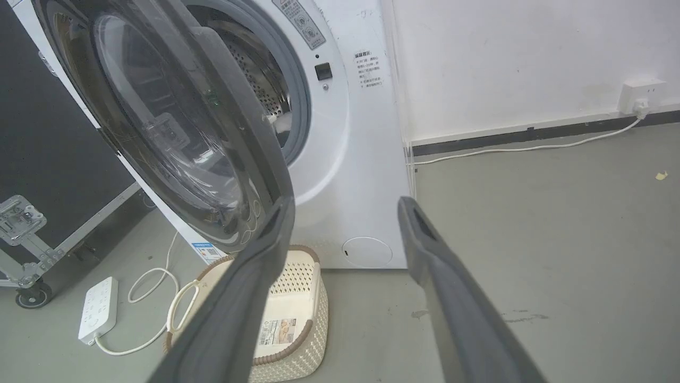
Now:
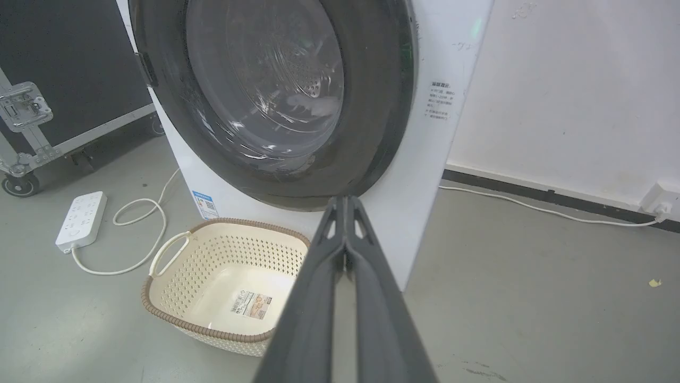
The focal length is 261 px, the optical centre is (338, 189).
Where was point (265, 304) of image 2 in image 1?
[291, 326]
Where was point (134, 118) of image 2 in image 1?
[123, 199]
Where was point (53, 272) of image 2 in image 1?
[83, 366]
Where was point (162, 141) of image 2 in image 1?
[156, 213]
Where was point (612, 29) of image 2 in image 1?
out of view
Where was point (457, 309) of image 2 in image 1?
[477, 268]
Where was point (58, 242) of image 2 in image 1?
[81, 337]
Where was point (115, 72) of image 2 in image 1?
[93, 162]
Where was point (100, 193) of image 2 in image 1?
[109, 279]
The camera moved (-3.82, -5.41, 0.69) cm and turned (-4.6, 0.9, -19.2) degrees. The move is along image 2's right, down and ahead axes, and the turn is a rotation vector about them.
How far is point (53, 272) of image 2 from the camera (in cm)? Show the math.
Match in image 1: (83, 366)
Lens distortion: too large to triangulate
Estimated depth ≈ 66.6 cm
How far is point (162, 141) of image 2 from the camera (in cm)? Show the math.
Match in image 1: (156, 213)
Lens distortion: small
With the camera's turn undone = (156, 213) rotated by (4.6, -0.9, 19.2) degrees = (155, 130)
Shift in y = 130 − 141 = -11 px
Pixels from centre = 130 − 189 = -59 px
Depth = (focal length × move down − pixels from centre × move ahead) ÷ shift = (261 × (-5.41) − (-59) × 0.69) ÷ (-11) = (-1412.01 − (-40.71)) ÷ (-11) = -1371.3 ÷ (-11) = 124.7 cm
